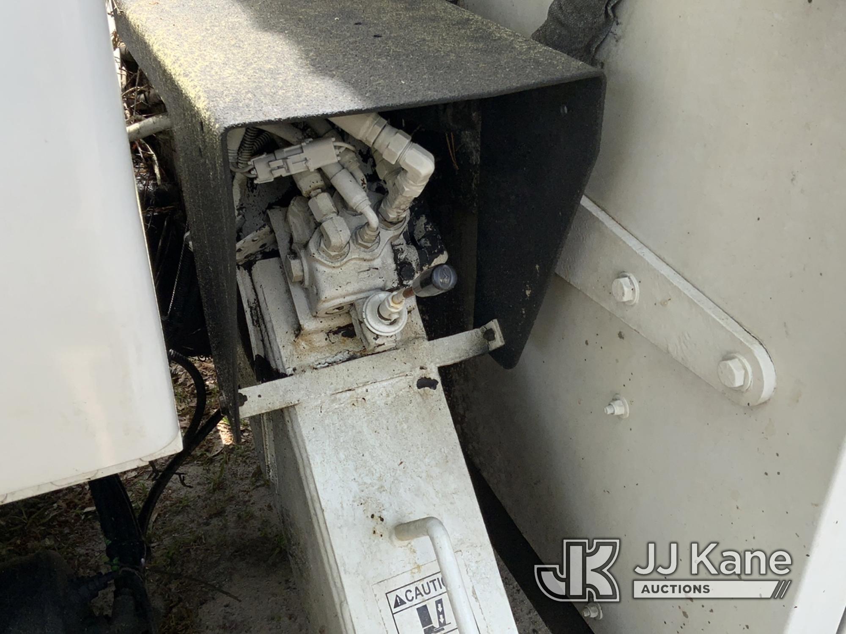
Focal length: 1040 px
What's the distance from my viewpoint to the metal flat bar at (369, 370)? Relative to the camera, the metal flat bar at (369, 370) sits at a depth of 1292 mm.
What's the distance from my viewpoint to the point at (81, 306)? Relative to the camera, the point at (81, 306) sits at a depth of 918 mm.
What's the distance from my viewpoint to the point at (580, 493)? Relative to the camera, the point at (580, 493) sits at a depth of 1374 mm.
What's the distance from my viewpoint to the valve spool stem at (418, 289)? Relative to the camera, the valve spool stem at (418, 289) sits at a depth of 1315 mm.
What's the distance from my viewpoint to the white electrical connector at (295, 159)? Relative to the camera, the white electrical connector at (295, 159) sits at a depth of 1184 mm.
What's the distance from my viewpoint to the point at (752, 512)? Relative to the camera, the point at (752, 512) sits at a depth of 1080 mm.
